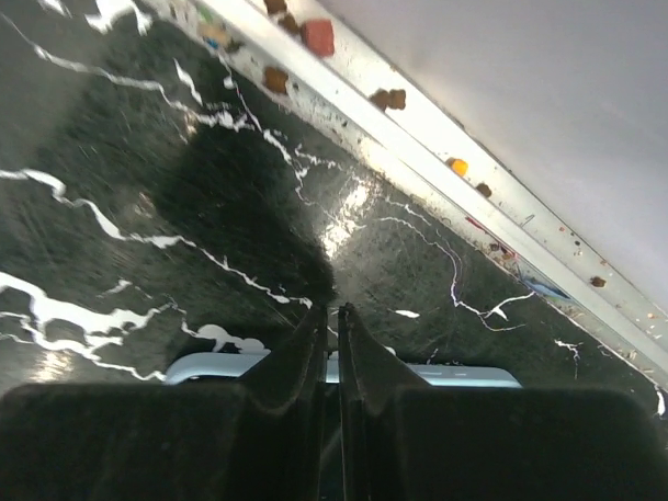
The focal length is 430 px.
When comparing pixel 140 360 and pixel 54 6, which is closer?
pixel 54 6

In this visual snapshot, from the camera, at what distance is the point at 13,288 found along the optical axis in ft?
0.445

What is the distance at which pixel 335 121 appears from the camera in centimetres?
13.9

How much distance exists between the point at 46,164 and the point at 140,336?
63mm

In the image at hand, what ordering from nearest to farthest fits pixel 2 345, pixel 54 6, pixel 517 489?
pixel 517 489 < pixel 54 6 < pixel 2 345

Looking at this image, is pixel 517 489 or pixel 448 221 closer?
pixel 517 489

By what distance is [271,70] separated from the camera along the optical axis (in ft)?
0.426

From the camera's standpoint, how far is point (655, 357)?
0.704ft

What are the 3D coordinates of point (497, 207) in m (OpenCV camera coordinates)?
(0.062, -0.016, 0.163)

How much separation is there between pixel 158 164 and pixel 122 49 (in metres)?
0.032

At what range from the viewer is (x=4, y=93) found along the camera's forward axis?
117mm

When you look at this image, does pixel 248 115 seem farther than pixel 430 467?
Yes

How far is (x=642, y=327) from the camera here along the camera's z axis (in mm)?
203

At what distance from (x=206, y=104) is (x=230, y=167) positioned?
20 mm

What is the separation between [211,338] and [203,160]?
6.4cm

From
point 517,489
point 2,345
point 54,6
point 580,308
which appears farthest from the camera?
point 580,308

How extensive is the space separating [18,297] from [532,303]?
193mm

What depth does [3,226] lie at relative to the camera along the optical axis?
5.05 inches

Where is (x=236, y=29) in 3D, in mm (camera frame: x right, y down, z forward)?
(-28, -64, 124)

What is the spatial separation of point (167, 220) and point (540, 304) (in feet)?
0.505

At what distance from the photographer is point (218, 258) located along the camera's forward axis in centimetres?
14.6

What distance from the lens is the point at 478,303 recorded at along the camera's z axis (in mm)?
177

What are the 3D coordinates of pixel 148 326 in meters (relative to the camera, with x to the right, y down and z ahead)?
(-0.065, 0.026, 0.150)
